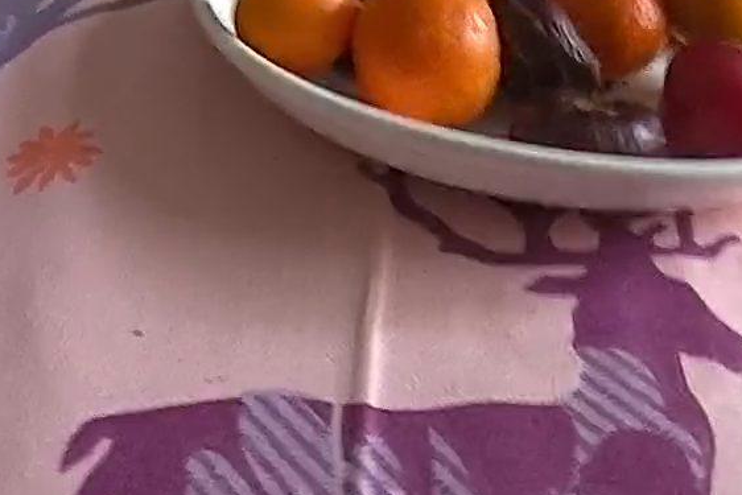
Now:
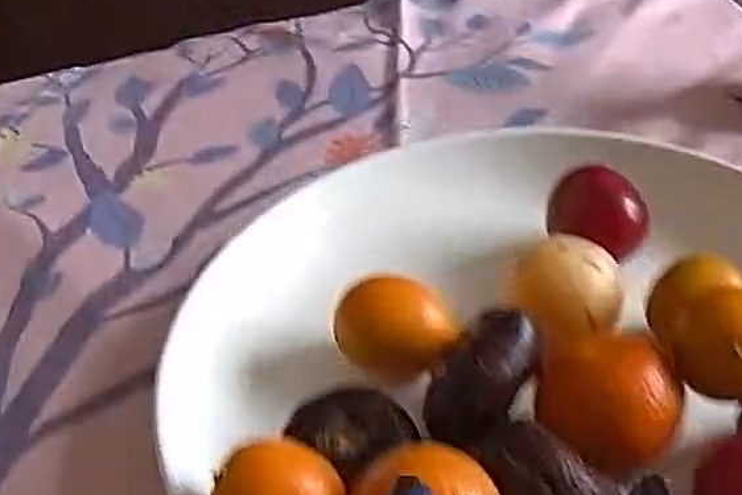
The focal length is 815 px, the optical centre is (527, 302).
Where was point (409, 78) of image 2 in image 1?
out of view
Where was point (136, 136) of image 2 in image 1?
out of view
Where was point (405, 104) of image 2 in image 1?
out of view
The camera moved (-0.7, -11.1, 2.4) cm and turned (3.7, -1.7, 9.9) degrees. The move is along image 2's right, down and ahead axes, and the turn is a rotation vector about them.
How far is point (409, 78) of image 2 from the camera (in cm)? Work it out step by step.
Match in image 1: out of view, so can't triangulate
Depth ≈ 45.4 cm
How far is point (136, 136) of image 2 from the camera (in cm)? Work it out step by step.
Match in image 1: out of view, so can't triangulate
Depth ≈ 42.0 cm
